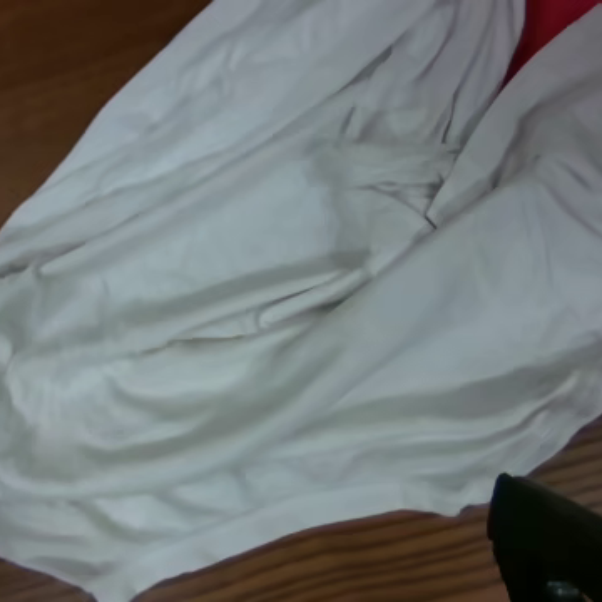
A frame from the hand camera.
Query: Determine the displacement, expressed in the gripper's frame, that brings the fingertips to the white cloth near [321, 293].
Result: 4.5 cm to the right, then 5.6 cm down, then 21.6 cm forward
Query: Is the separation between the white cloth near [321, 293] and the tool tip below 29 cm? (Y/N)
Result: Y
